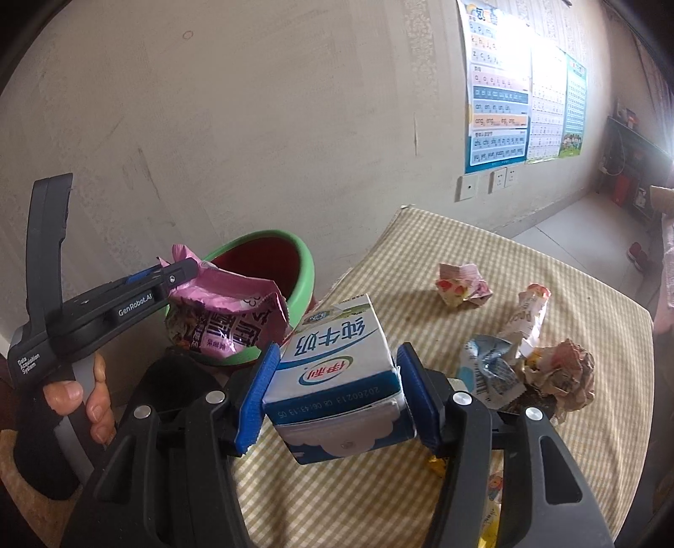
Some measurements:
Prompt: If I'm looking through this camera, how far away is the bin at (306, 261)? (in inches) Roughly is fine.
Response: 14in

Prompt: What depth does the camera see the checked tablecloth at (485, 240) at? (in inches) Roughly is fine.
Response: 15in

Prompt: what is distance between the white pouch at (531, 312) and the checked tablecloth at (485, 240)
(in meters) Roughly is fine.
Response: 0.19m

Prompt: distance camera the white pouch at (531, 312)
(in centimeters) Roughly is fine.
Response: 23cm

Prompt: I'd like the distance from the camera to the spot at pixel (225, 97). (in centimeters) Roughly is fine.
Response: 35cm

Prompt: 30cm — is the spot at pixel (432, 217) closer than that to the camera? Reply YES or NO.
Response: NO

